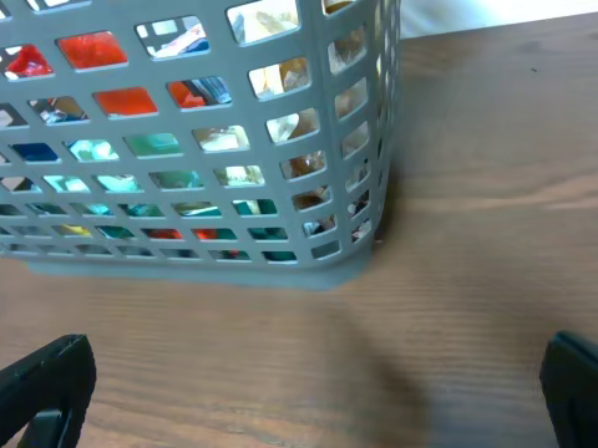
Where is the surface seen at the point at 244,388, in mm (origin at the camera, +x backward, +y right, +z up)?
(-248, -33, -100)

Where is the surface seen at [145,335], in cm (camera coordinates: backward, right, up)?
(-29.5, -11.0, -8.0)

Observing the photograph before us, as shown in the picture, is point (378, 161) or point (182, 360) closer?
point (378, 161)

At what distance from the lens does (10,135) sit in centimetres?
20.7

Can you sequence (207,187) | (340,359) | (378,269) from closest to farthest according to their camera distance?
1. (207,187)
2. (340,359)
3. (378,269)

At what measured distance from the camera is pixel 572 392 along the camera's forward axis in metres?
0.08

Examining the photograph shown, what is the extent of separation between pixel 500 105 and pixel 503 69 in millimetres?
75

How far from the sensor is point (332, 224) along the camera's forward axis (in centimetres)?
23.1

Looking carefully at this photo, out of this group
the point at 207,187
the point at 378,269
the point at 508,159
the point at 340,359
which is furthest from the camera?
the point at 508,159

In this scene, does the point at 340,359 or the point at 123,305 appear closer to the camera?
the point at 340,359

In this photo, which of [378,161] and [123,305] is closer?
[378,161]

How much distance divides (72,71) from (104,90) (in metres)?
0.01

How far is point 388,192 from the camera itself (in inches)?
13.30

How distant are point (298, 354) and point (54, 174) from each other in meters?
0.17

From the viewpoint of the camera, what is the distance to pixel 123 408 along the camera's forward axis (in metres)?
0.26

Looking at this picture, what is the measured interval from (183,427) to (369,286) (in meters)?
0.14

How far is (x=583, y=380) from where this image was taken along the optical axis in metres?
0.08

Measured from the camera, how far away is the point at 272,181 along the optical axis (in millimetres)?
192

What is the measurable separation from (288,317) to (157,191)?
0.394 ft

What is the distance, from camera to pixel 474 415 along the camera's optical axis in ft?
0.67

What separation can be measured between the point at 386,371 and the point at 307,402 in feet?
0.16

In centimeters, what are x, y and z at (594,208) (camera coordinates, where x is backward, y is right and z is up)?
(-27.4, 21.1, 1.1)

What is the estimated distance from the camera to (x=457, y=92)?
0.42 metres
